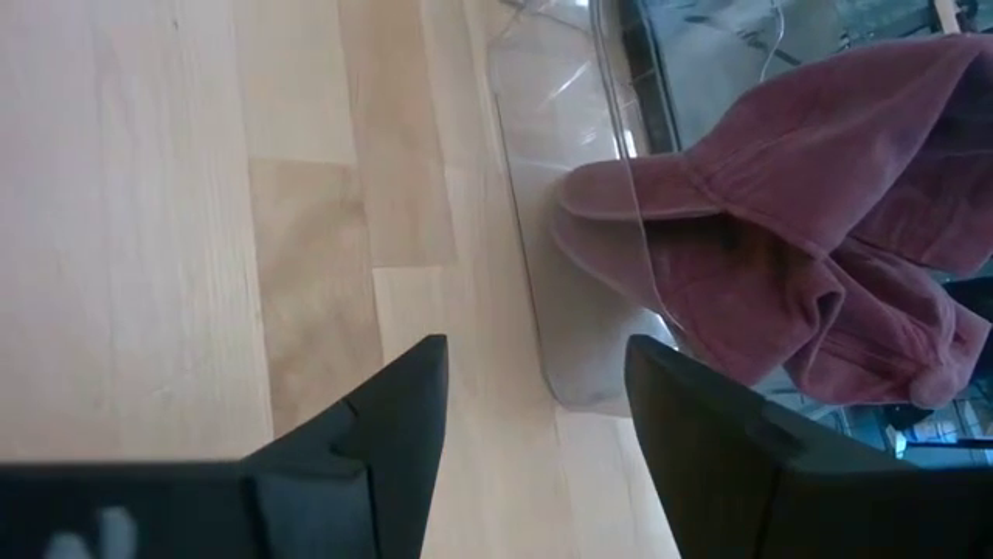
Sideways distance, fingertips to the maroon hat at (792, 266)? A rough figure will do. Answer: From here, 3 inches to the right.
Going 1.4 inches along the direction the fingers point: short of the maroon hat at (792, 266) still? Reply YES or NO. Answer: YES.
